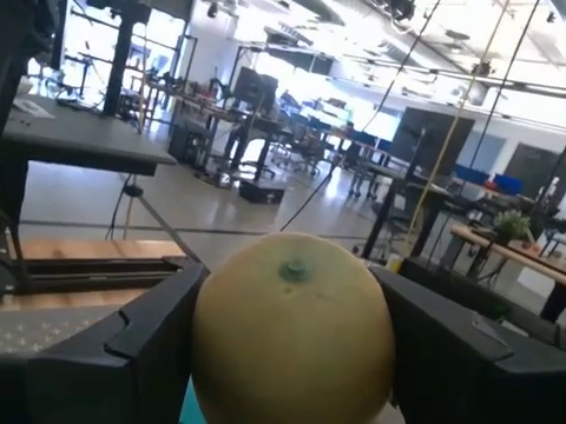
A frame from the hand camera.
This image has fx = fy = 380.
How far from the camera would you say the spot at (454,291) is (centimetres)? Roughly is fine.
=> about 222 cm
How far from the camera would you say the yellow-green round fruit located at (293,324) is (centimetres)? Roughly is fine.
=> about 8 cm
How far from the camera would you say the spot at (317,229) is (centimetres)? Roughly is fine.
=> about 426 cm
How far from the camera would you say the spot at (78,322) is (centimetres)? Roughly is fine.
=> about 30 cm
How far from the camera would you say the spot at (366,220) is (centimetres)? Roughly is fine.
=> about 522 cm
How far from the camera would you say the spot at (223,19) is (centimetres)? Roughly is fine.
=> about 491 cm
